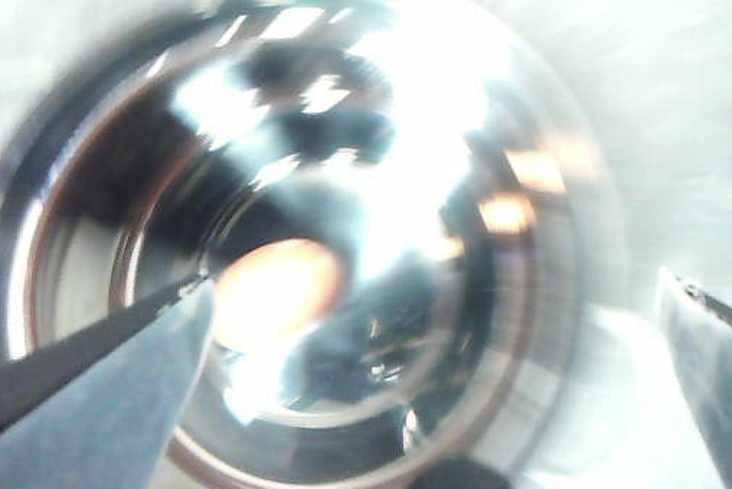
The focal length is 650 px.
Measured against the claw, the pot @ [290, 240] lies left.
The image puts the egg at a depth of 34.5 centimetres.
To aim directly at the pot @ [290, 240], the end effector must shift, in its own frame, down.
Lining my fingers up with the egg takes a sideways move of 9.2 centimetres left.
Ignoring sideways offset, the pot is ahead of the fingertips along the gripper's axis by 19.8 centimetres.
